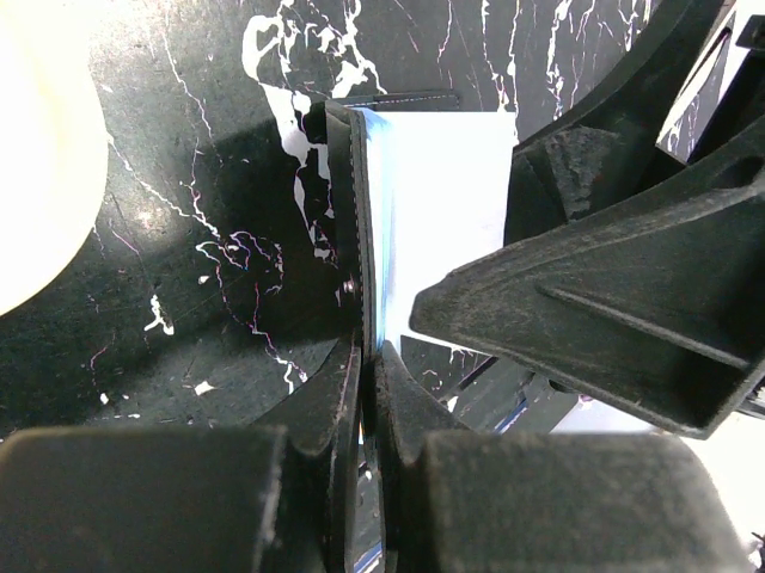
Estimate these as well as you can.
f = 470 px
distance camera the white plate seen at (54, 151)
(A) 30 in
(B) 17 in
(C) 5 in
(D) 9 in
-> (C) 5 in
